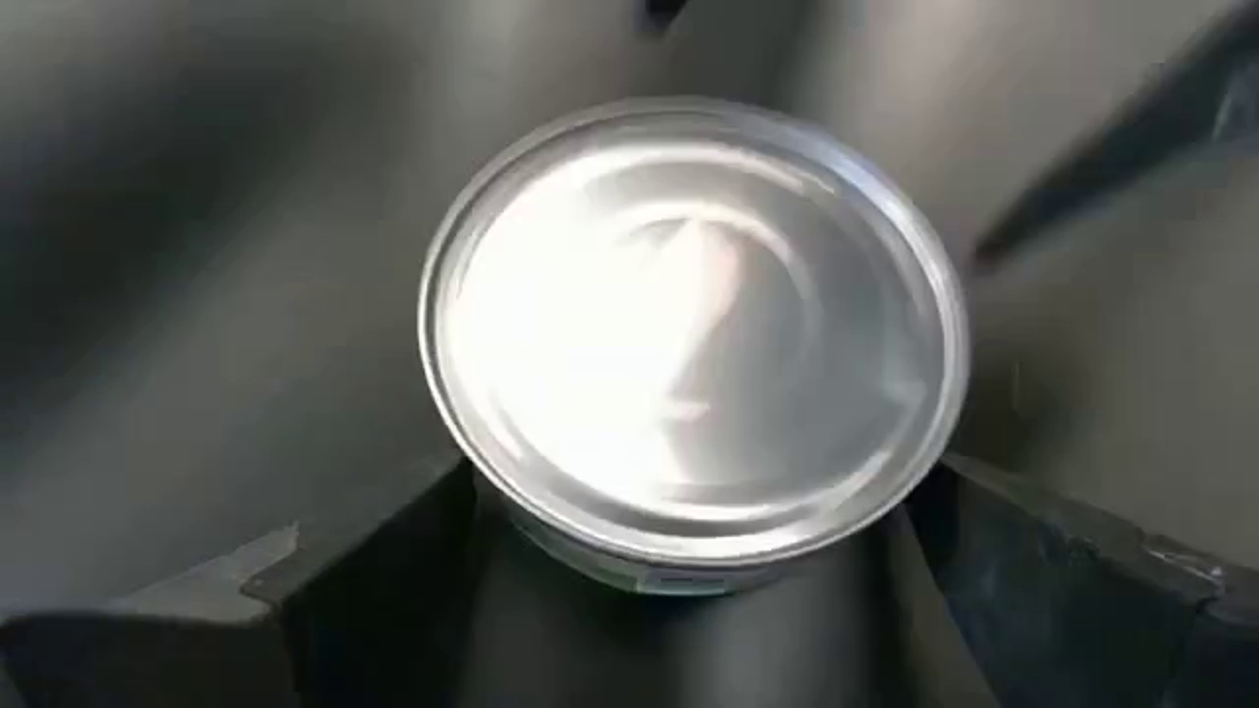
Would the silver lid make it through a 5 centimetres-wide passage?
No
